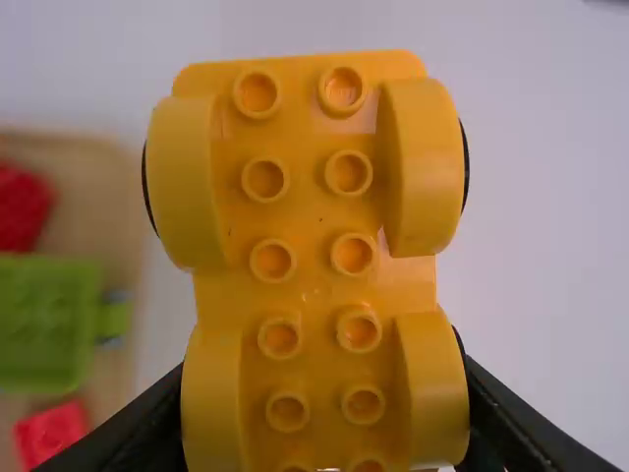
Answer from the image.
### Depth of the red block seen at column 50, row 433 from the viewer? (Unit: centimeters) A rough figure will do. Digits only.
21

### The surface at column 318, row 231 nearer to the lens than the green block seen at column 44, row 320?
Yes

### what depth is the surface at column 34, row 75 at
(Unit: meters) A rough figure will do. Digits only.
0.24

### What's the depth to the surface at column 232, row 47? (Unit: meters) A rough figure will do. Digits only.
0.26

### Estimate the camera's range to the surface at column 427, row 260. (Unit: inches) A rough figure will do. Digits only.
3

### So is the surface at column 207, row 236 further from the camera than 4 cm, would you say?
Yes

